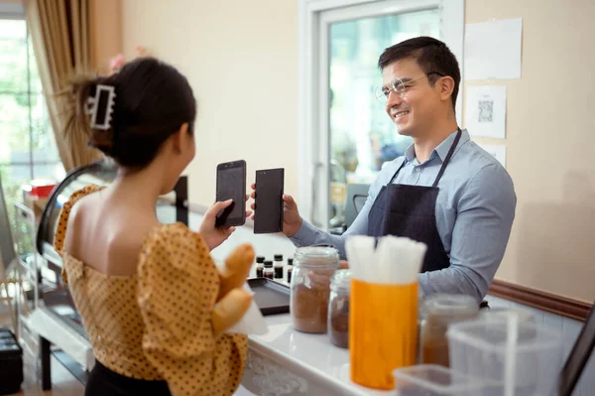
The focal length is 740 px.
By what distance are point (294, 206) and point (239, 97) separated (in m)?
2.57

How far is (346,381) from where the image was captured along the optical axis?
156cm

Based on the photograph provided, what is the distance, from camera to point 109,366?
5.64 feet

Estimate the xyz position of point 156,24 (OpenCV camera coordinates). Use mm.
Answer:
(-1103, -1355, 5781)

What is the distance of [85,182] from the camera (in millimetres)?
4426

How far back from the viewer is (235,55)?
16.0 ft

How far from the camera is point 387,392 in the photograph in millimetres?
1504

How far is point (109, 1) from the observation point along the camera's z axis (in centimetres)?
620

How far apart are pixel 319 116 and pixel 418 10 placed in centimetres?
98

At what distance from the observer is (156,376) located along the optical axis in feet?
5.46

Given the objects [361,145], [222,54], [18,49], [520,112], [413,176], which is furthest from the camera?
[18,49]

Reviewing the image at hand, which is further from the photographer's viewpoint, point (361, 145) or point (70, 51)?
point (70, 51)

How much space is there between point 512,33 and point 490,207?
3.95ft

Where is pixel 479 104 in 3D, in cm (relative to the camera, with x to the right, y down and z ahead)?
(79, -40, 321)

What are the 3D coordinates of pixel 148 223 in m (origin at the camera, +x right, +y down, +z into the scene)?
(-0.33, 0.06, 1.63)

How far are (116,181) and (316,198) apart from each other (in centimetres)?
271

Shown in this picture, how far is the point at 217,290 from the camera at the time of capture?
1592mm

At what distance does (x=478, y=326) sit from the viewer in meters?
1.43

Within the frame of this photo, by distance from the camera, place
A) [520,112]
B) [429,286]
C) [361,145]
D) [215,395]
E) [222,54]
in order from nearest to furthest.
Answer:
[215,395] < [429,286] < [520,112] < [361,145] < [222,54]

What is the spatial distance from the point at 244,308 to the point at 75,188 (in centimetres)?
304

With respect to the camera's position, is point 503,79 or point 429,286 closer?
point 429,286

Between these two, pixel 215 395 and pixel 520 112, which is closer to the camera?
pixel 215 395

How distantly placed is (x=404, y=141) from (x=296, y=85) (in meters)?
0.87
